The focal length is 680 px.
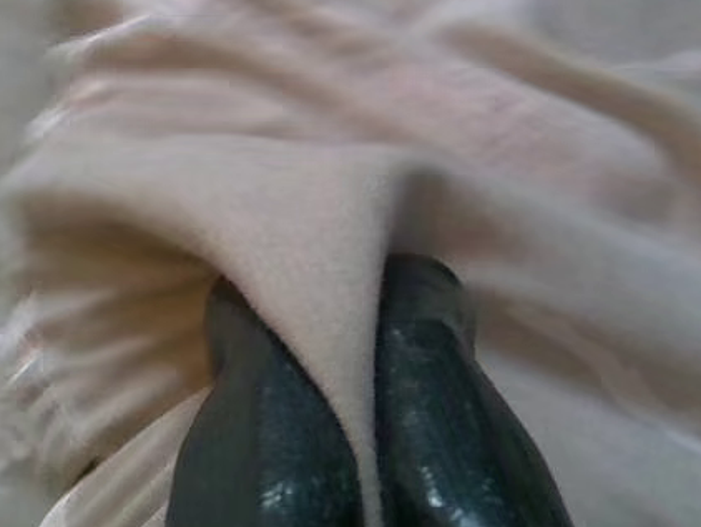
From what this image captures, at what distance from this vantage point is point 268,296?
66 millimetres

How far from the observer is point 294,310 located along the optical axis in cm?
6.5

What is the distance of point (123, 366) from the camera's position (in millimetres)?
114

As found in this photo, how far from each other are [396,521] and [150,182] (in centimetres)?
5.9

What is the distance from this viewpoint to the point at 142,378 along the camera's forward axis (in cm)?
11.4

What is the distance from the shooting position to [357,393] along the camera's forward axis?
6.1 cm

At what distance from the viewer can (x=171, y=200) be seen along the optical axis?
88 millimetres

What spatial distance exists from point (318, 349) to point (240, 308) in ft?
0.039

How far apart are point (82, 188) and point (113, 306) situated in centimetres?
2.0

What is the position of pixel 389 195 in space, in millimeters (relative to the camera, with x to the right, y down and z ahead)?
(4, -8, 81)

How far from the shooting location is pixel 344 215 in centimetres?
7.4

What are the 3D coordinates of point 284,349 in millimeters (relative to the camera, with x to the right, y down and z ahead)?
(-6, 8, 64)

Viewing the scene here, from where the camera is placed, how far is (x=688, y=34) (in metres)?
0.321

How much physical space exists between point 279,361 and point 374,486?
0.55 inches

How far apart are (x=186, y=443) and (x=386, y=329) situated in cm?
2.2

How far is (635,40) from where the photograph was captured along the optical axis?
0.306m

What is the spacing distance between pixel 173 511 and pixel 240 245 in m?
0.029

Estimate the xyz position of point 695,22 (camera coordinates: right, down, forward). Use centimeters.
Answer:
(16.1, -11.3, 32.6)
